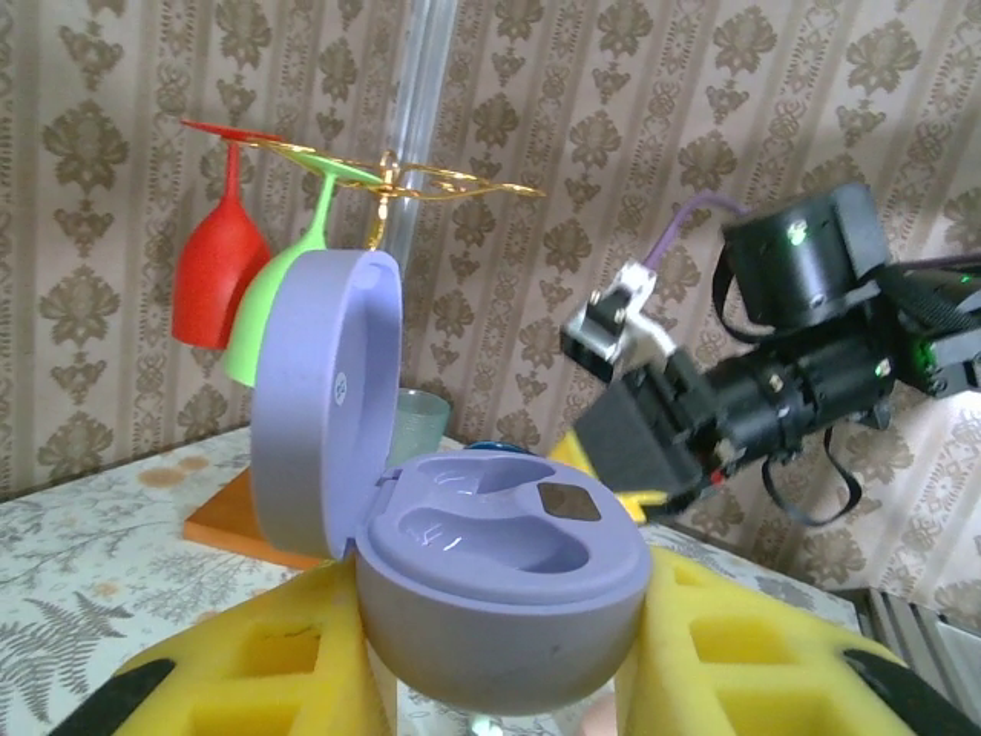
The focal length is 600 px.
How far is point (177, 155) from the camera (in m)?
0.555
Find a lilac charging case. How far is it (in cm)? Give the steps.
Pixel: (512, 604)
Edges: (265, 330), (598, 686)
Span in the image = sqrt((598 - 265)^2 + (686 - 330)^2) = 487 px
Real span: about 5.5 cm
Depth = focal length * real span / span in the image = 600 * 5.5 / 487 = 6.8 cm
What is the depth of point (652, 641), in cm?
6.5
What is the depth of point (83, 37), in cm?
45.6
